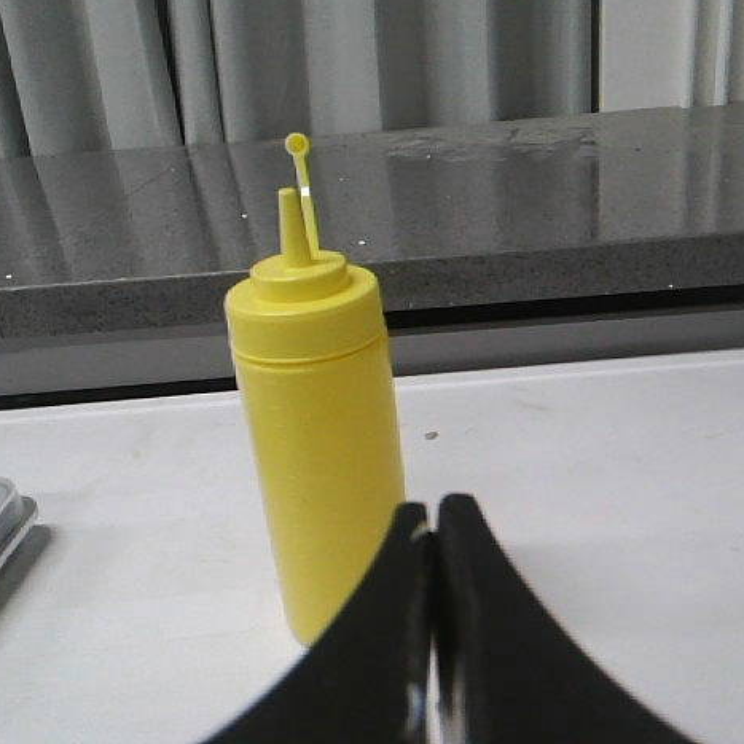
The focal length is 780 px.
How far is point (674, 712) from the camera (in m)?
0.309
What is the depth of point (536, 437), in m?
0.505
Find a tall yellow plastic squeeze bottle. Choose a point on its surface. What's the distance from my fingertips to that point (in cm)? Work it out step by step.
Where the fingertips would meet: at (454, 558), depth ≈ 11.7 cm
Tall yellow plastic squeeze bottle: at (309, 344), depth ≈ 29.1 cm
Forward = object depth - fingertip depth = 29.1 - 11.7 = 17.4 cm
Right of the fingertips ≈ -4.9 cm
Down from the fingertips ≈ -3.1 cm
Distance = sqrt(forward^2 + right^2 + down^2) = sqrt(17.4^2 + (-4.9)^2 + (-3.1)^2) = 18.3 cm
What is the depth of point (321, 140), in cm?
105.7
